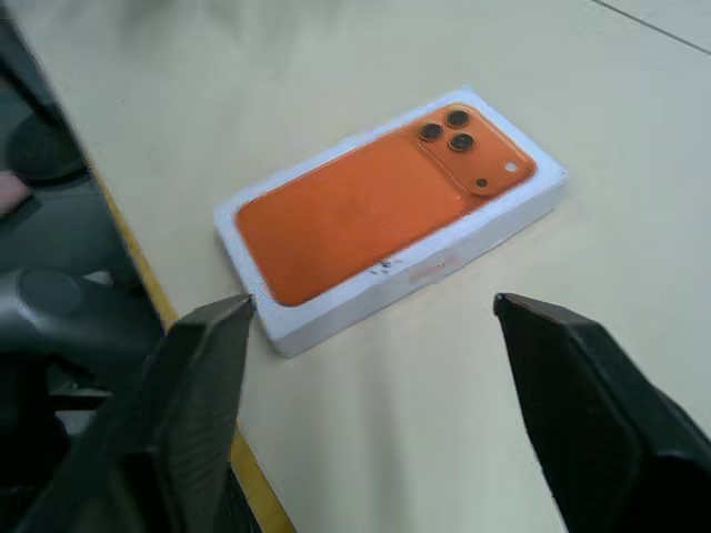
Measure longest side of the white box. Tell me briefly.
6.5 inches, roughly.
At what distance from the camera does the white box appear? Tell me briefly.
Depth: 7.5 inches.
